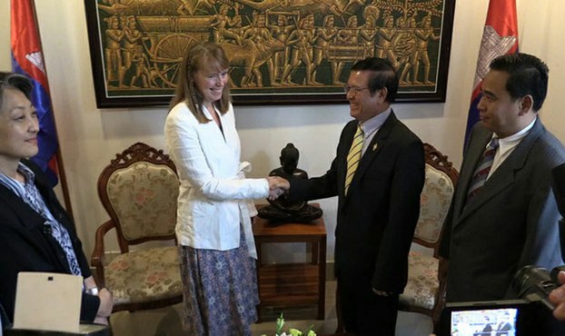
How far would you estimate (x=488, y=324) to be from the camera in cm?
89

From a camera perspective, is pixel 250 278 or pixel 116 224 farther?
pixel 116 224

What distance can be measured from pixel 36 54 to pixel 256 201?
1.50m

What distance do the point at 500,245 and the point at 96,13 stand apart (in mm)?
2320

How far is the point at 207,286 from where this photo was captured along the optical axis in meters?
1.97

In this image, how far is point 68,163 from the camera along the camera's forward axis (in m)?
2.77

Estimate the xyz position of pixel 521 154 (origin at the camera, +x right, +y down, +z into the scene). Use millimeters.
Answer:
(739, -41, 1366)

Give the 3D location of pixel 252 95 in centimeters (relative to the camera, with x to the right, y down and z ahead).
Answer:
(-18, -43, 266)

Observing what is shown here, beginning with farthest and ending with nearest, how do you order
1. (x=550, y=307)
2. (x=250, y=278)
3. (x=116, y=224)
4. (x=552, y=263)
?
(x=116, y=224) → (x=250, y=278) → (x=552, y=263) → (x=550, y=307)

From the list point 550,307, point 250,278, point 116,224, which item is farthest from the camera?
point 116,224

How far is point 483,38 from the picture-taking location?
8.18ft

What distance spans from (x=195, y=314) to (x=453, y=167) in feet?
5.73

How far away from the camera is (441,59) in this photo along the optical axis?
8.73 ft

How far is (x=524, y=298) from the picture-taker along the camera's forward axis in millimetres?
958

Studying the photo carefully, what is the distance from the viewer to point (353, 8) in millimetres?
2561

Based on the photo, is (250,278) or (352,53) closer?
(250,278)

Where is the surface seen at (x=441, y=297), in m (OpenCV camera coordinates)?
(0.74, 0.60, 2.05)

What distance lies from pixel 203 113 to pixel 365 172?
2.31 feet

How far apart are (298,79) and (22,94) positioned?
1.63 meters

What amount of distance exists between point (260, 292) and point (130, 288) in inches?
29.8

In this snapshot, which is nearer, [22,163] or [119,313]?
[22,163]

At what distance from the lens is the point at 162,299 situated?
2.23 m

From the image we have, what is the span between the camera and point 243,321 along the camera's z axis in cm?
209
